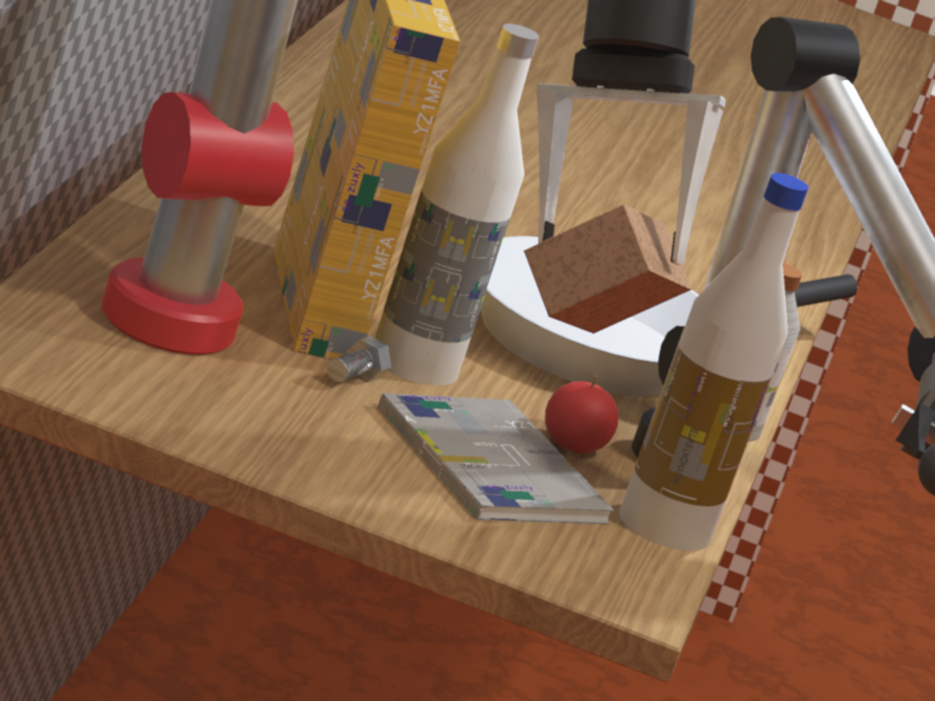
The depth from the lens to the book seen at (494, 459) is 259 centimetres.
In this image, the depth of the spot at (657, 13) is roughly 212 centimetres.
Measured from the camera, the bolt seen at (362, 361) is 267 centimetres away.
